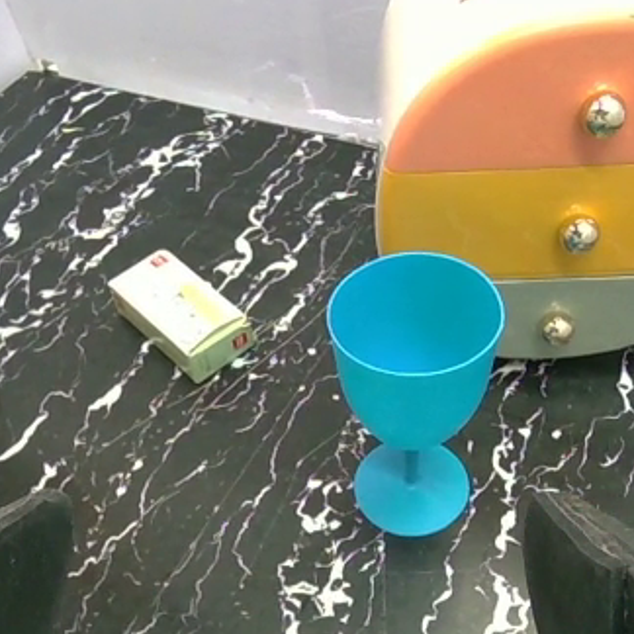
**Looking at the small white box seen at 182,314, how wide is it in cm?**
5.8

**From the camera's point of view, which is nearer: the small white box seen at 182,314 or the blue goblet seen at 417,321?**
blue goblet

